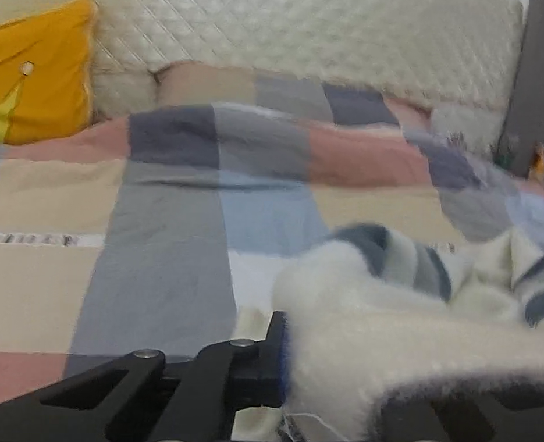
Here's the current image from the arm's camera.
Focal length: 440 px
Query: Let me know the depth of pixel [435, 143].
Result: Along the camera's viewing axis, pixel [435, 143] is 87.1 centimeters out.
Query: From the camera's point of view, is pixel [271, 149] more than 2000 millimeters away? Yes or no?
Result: No
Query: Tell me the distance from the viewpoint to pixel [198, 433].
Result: Looking through the camera, pixel [198, 433] is about 6.6 centimeters away.
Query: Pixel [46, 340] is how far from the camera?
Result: The depth of pixel [46, 340] is 35.2 centimeters.
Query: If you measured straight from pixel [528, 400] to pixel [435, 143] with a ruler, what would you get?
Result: Pixel [435, 143] lies at a distance from pixel [528, 400] of about 87.5 centimeters.
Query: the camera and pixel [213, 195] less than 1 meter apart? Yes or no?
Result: Yes
